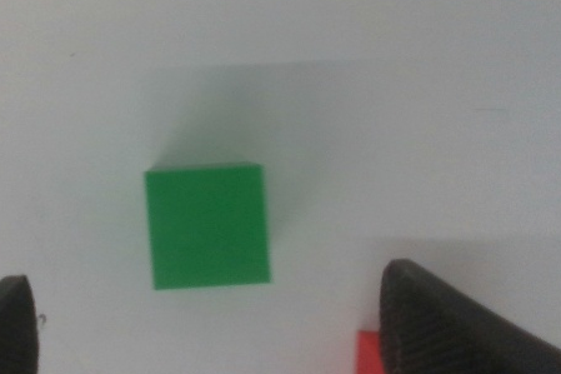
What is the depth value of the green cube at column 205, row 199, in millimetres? About 231 mm from the camera.
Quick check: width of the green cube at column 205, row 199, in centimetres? Looks like 4.8 cm.
